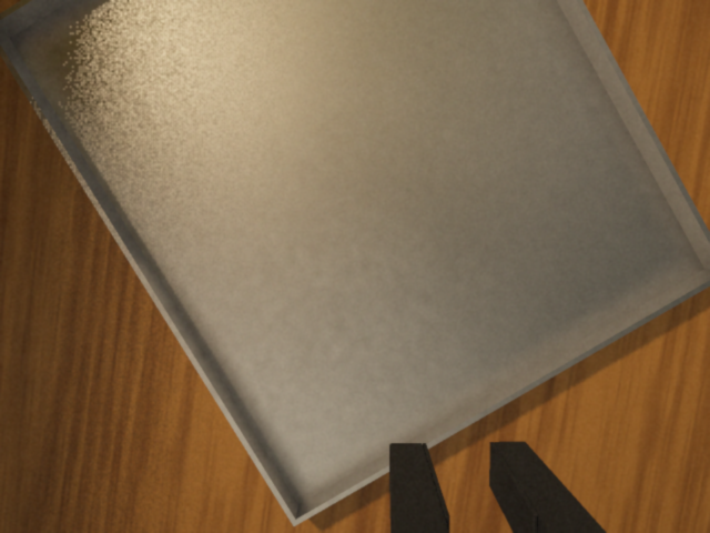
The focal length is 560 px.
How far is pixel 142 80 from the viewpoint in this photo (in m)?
0.314

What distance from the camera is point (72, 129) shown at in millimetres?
316

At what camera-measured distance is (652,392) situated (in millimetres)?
330

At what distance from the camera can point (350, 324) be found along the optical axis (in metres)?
0.324

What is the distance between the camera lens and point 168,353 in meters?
0.328

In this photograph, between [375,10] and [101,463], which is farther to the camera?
[101,463]

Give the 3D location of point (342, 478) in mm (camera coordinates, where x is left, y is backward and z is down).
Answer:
(8, -330, 125)

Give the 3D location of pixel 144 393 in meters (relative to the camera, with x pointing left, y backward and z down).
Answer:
(0.124, -0.330, 0.075)

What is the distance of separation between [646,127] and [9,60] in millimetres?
341

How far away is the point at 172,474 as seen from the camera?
13.11 inches

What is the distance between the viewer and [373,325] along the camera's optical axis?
0.324m

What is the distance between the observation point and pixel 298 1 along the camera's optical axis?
31.2 cm

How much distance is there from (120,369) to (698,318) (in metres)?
0.340

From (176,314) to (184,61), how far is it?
0.467 feet

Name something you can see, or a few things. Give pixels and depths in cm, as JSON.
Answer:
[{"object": "tray", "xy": [365, 204], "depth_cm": 31.9}]

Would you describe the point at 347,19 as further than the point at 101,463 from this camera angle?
No

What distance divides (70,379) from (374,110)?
23.6 centimetres
